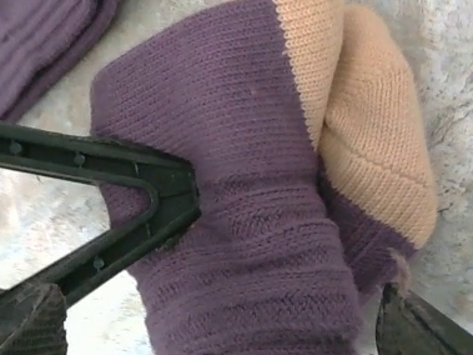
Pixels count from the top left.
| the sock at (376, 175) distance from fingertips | 5.0 cm. |
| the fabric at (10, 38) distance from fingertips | 20.0 cm. |
